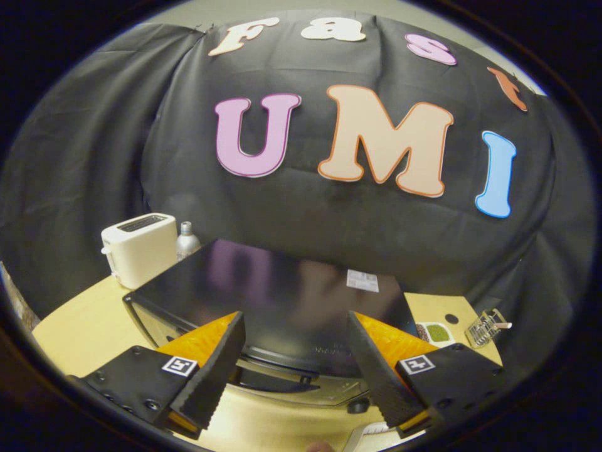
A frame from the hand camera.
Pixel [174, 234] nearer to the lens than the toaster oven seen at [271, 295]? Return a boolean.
False
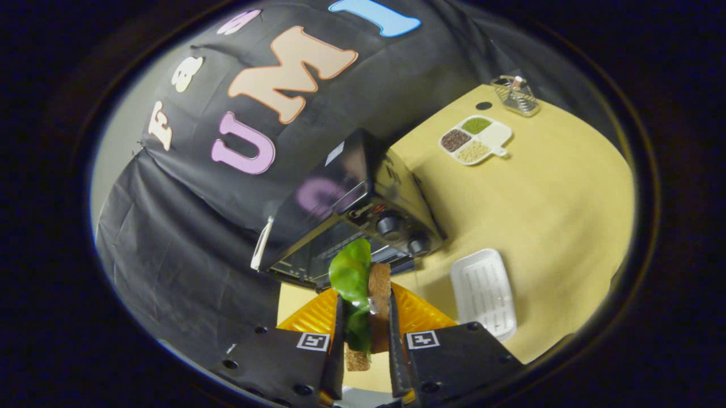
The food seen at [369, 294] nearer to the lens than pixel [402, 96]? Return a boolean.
True
